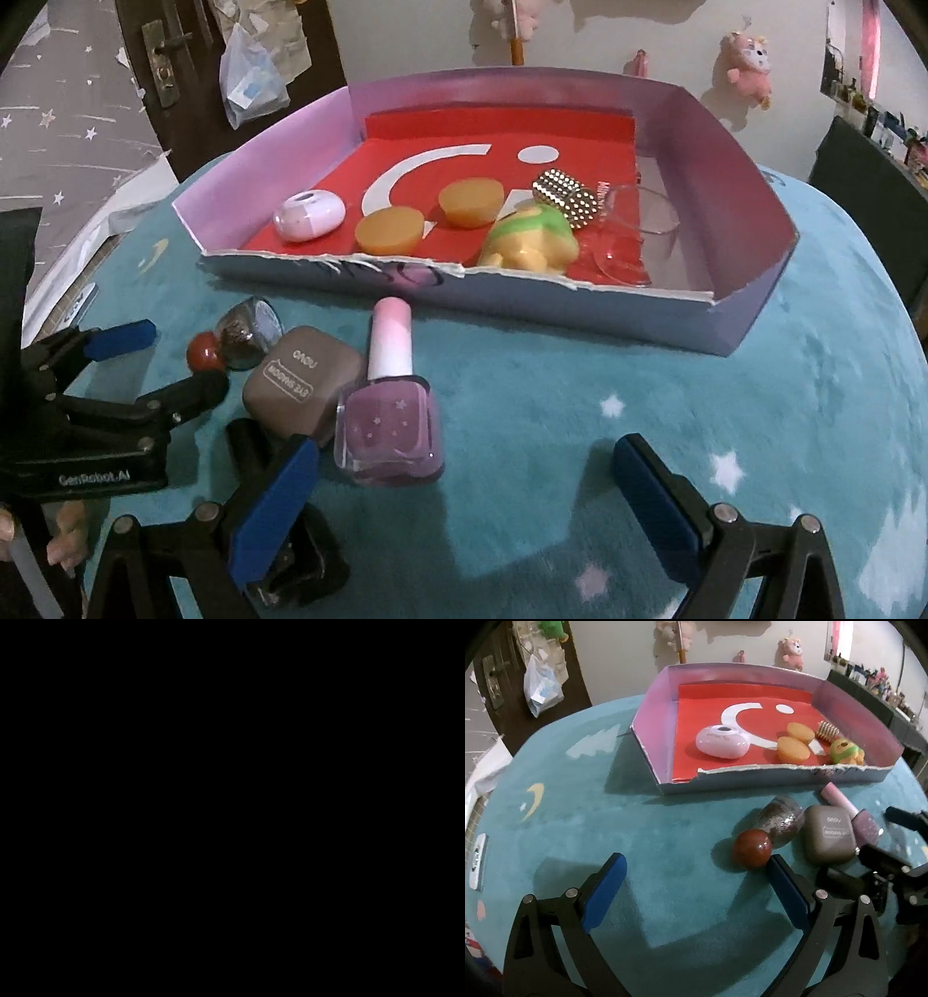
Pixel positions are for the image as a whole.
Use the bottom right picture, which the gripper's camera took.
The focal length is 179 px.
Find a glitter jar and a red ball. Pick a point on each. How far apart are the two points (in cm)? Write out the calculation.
Glitter jar: at (781, 820), depth ~ 10.6 cm
Red ball: at (751, 848), depth ~ 10.0 cm
Difference across the image ~ 2.7 cm
Depth difference = 10.6 - 10.0 = 0.6 cm
Total distance = sqrt(difference across the image**2 + depth difference**2) = sqrt(2.7**2 + 0.6**2) = 2.8 cm
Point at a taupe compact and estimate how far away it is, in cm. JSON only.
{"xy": [828, 835], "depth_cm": 10.2}
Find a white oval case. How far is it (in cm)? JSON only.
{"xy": [722, 741], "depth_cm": 15.0}
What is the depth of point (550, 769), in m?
0.197
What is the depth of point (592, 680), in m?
0.852
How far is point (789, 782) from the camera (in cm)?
13.8
